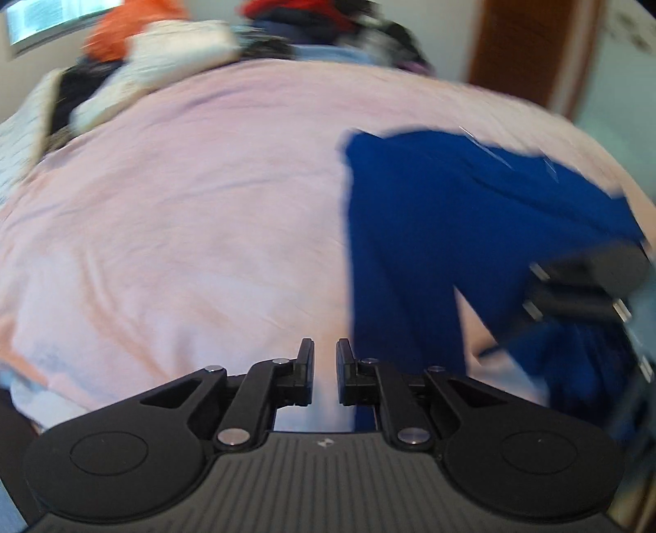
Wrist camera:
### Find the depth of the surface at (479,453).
1.9 inches or so.

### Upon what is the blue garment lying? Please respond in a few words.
On a pale pink bedspread

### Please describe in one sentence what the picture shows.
A black gripper faces a bed with a pale pink cover, on which a blue garment is spread, while assorted fabric items are piled at the far side and a second dark mechanical device appears blurred at the right.

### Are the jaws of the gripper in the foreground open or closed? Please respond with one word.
Open

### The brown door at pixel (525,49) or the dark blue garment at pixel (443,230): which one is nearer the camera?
The dark blue garment is closer to the camera.

